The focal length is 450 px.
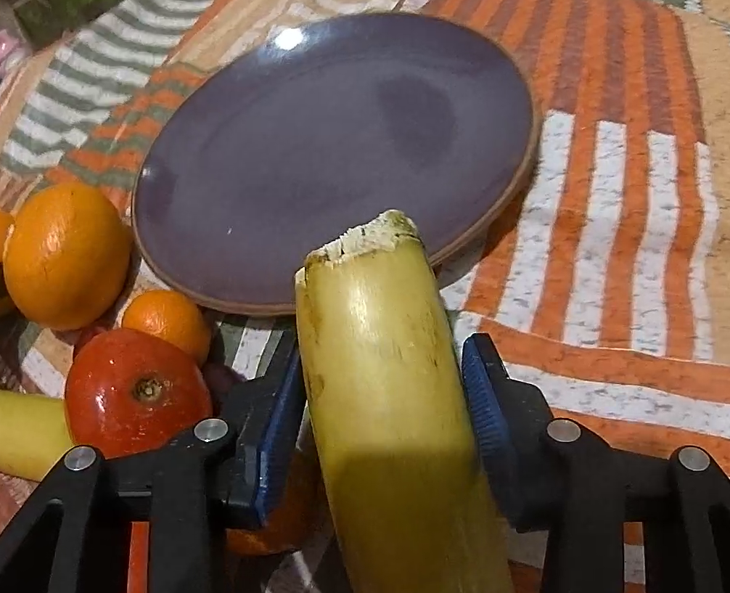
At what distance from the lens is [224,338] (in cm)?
16.0

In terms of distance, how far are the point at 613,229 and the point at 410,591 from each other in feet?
0.44

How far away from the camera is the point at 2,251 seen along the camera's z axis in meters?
0.18

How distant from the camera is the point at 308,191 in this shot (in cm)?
18.7

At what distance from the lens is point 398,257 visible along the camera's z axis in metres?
0.11

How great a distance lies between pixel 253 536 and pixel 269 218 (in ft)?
0.41

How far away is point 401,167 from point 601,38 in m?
0.14

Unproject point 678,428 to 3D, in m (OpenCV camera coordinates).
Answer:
(0.092, 0.043, 0.107)

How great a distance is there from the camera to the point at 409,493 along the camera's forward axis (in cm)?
8.9

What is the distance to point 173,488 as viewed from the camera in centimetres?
6.5

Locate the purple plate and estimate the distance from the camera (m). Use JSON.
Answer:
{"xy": [324, 163], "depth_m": 0.193}

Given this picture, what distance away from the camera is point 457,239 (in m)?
0.14

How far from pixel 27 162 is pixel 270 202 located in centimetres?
27.0

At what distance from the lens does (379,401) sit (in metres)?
0.10

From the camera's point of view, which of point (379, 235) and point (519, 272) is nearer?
point (379, 235)

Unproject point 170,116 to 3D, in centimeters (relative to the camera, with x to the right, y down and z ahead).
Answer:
(-11.7, -10.3, 23.3)

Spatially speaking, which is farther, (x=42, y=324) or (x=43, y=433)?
(x=42, y=324)
